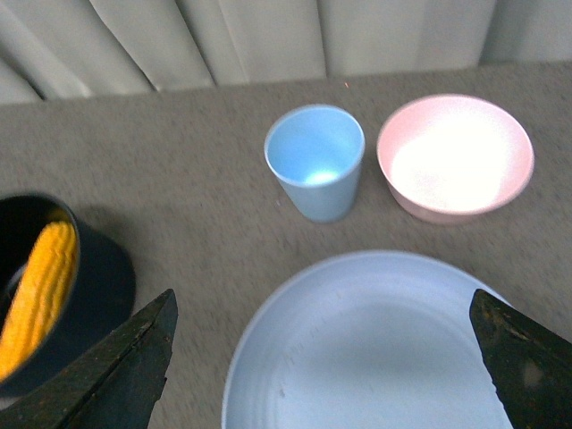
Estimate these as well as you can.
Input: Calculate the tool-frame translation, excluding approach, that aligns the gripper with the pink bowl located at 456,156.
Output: 150 mm right, then 46 mm down.
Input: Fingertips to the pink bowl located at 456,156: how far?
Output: About 288 mm.
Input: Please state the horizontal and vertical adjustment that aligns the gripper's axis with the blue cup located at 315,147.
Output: 16 mm right, then 32 mm down.
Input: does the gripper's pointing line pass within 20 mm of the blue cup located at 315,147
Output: Nope.
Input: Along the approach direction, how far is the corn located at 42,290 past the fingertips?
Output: About 157 mm.
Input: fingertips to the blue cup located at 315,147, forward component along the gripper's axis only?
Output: About 227 mm.
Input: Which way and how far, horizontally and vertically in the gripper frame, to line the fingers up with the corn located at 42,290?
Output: 220 mm left, then 137 mm down.
